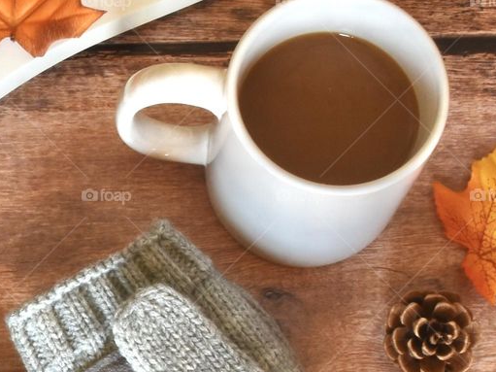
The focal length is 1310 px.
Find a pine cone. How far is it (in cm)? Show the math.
Location: (431, 336)
Edges: (399, 302), (463, 371)
Span in pixels = sqrt((463 - 399)^2 + (371 - 302)^2) = 94 px
Real span: about 4.1 cm
Depth = focal length * real span / span in pixels = 1310 * 4.1 / 94 = 57.1 cm
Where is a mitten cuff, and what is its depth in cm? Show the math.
Location: (96, 304)
Edges: (22, 358), (189, 242)
Span in pixels = sqrt((189 - 22)^2 + (358 - 242)^2) = 203 px
Real span: about 8.6 cm
Depth = focal length * real span / span in pixels = 1310 * 8.6 / 203 = 55.5 cm
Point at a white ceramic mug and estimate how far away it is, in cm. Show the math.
Location: (259, 180)
Edges: (137, 151), (446, 84)
Span in pixels = sqrt((446 - 137)^2 + (151 - 84)^2) = 316 px
Real span: about 12.6 cm
Depth = focal length * real span / span in pixels = 1310 * 12.6 / 316 = 52.2 cm
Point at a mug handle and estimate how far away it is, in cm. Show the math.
Location: (172, 91)
Edges: (123, 141), (225, 75)
Span in pixels = sqrt((225 - 123)^2 + (141 - 75)^2) = 121 px
Real span: about 4.9 cm
Depth = focal length * real span / span in pixels = 1310 * 4.9 / 121 = 53.0 cm
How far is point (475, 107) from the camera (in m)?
0.601
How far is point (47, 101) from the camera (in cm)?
61.2
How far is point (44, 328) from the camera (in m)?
0.548
